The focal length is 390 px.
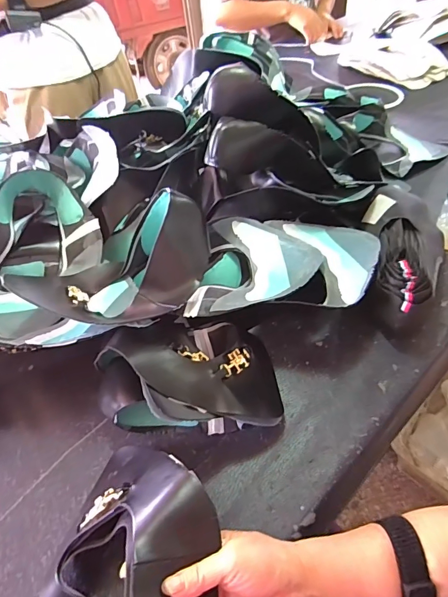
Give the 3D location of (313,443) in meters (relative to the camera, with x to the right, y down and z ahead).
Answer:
(0.098, 0.158, 0.433)

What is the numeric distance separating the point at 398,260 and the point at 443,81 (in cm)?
88.5

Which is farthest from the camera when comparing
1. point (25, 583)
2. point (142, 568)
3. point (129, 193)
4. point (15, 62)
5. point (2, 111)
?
point (2, 111)

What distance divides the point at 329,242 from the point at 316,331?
12.3 cm

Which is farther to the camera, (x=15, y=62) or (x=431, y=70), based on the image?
(x=431, y=70)

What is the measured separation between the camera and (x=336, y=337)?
515 millimetres

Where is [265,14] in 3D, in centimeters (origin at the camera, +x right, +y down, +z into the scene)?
(14.2, -95.6, 129.1)

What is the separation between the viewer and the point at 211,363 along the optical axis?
1.414 ft

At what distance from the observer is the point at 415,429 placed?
105.2 centimetres

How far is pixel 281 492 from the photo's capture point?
1.321 ft

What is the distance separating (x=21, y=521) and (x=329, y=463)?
31.8 cm

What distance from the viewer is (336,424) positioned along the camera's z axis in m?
0.444

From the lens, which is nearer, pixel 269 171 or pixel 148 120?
pixel 269 171

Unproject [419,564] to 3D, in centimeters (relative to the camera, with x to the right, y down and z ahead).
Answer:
(14.5, 19.6, 29.4)

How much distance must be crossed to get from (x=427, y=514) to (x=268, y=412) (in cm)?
17.0

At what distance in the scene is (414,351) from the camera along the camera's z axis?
0.498 metres

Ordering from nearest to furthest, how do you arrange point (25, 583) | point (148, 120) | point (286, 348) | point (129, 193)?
1. point (25, 583)
2. point (286, 348)
3. point (129, 193)
4. point (148, 120)

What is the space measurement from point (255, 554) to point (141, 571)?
0.082m

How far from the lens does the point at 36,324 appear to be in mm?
489

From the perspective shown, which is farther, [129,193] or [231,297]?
[129,193]

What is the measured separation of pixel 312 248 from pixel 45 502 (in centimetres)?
41.7

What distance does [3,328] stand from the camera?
47.6cm

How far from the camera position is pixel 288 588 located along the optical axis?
295 mm
